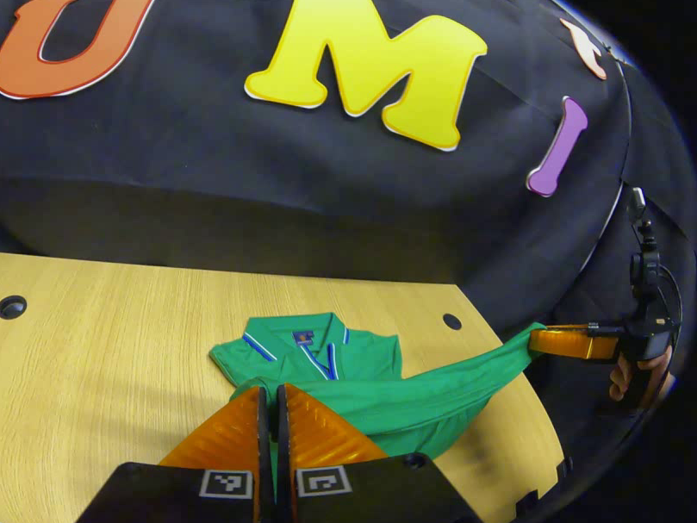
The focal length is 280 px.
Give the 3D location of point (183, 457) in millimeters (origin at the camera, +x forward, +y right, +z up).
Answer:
(58, -52, -79)

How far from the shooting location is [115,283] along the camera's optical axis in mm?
341

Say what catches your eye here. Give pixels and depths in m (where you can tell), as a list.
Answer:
- shirt (353,381)
- table (77,372): 0.199 m

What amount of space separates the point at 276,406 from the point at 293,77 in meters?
0.363

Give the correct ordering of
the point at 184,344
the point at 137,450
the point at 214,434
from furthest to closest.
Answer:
the point at 184,344
the point at 137,450
the point at 214,434

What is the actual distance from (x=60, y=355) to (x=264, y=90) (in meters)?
0.501

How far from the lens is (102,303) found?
0.302 meters

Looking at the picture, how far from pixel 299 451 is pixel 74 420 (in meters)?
0.349

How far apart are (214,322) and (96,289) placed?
230 mm

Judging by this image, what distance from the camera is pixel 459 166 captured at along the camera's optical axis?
442 millimetres

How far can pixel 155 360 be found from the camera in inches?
11.20

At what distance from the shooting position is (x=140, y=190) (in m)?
0.287

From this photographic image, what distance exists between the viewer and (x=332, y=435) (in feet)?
0.289

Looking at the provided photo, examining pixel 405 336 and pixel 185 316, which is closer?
pixel 185 316

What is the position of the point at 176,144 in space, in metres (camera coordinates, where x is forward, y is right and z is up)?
(0.265, -0.204, 0.176)

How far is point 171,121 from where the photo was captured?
0.787ft

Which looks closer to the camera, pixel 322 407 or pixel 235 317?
pixel 322 407

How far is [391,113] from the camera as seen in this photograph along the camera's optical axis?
0.335 meters
